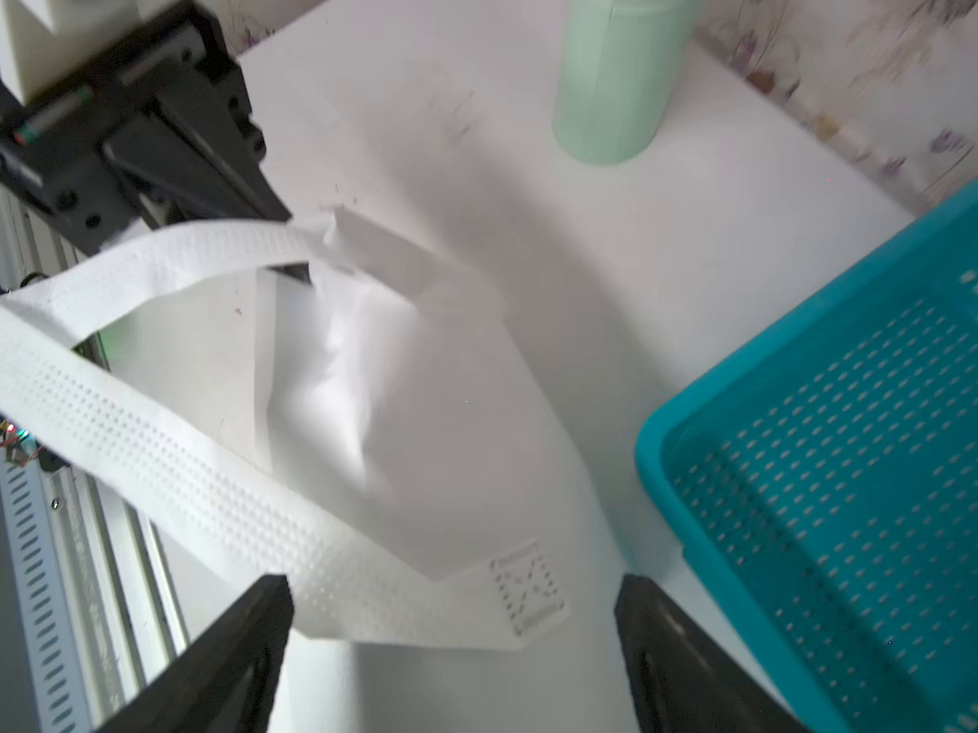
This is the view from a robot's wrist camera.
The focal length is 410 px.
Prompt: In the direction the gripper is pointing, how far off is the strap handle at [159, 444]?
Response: Approx. 2.7cm.

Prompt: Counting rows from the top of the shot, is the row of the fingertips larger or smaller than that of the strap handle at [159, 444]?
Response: Larger.

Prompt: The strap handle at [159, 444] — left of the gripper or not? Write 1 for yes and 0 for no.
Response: 1

